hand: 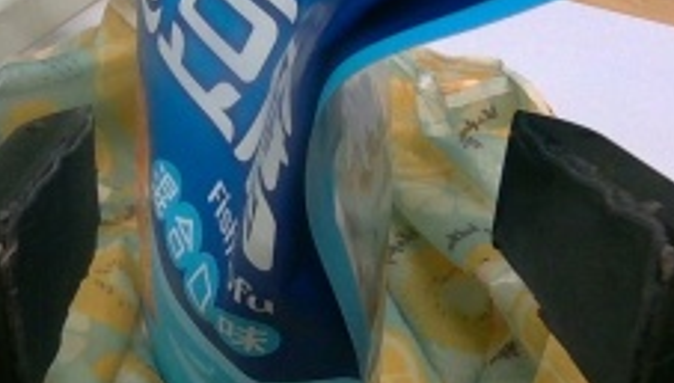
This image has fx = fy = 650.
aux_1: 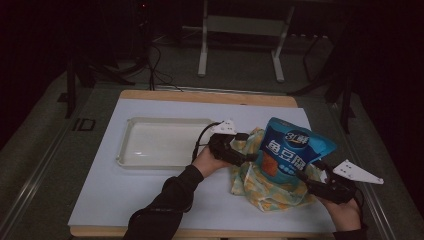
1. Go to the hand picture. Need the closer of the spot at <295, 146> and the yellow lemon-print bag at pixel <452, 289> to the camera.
the spot at <295, 146>
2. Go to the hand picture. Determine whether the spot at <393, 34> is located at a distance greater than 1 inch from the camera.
yes
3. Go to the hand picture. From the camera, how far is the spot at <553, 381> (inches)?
6.6 inches
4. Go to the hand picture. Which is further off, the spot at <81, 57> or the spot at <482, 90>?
the spot at <482, 90>
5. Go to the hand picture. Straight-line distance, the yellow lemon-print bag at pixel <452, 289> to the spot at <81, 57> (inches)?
6.5 inches
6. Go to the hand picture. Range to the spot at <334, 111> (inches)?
3.7 inches
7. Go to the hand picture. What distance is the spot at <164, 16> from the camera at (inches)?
5.2 inches
